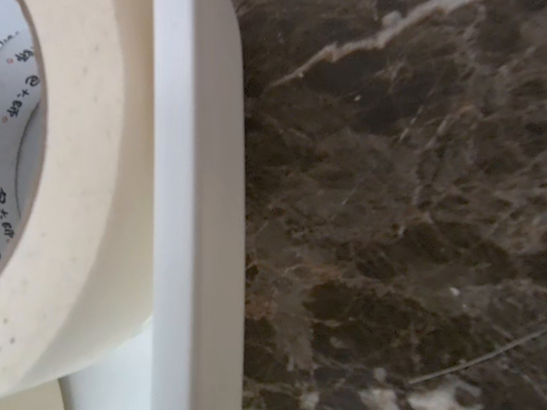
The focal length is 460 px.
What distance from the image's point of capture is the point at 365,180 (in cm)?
14.3

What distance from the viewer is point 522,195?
0.133 m

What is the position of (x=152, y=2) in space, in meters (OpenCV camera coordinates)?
(-0.025, -0.037, 0.090)

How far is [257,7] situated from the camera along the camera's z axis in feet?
0.510

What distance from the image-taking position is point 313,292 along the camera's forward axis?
145 mm

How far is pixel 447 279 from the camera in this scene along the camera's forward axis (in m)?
0.136

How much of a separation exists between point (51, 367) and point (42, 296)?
1.7 cm

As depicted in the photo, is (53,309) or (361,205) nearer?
(53,309)

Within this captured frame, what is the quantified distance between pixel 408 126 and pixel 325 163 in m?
0.024

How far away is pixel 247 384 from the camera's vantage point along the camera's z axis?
0.487ft

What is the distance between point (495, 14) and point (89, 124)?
110mm

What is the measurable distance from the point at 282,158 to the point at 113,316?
77 mm

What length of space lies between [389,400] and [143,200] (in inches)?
3.68

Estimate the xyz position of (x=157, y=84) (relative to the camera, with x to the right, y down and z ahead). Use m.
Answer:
(-0.021, -0.020, 0.081)

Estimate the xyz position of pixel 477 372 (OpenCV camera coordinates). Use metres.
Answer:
(0.051, 0.041, 0.133)

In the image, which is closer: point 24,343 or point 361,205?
point 24,343

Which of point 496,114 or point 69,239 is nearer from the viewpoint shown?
point 69,239

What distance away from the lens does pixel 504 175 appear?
0.134 metres

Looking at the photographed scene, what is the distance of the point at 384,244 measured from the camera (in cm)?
14.1

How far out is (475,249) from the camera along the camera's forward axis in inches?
5.32

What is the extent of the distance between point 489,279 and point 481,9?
0.066 metres
